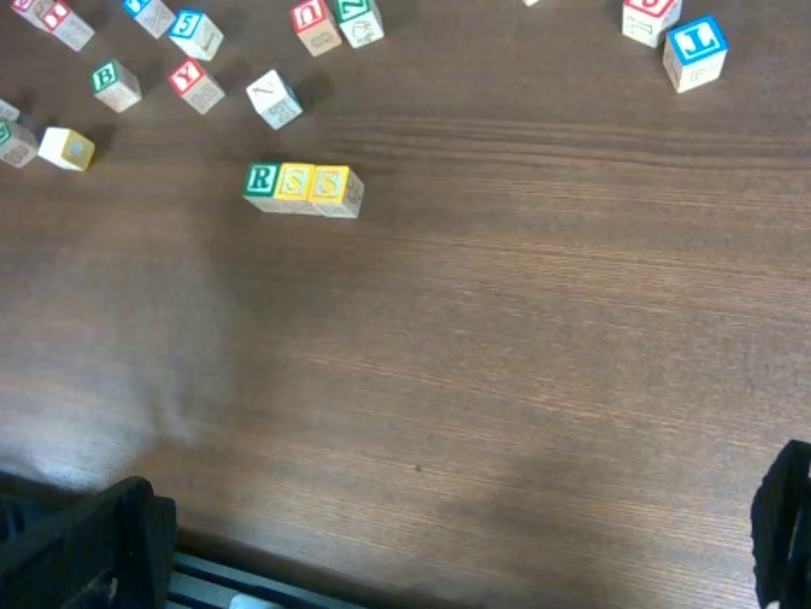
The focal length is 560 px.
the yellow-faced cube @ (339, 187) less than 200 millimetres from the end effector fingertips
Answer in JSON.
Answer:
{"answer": false}
